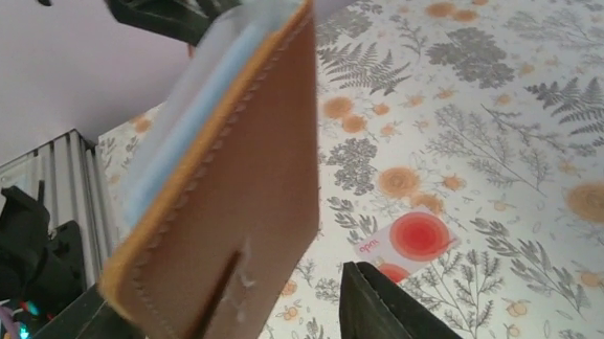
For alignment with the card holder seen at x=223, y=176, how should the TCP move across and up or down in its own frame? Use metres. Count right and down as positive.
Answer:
(-0.005, -0.028)
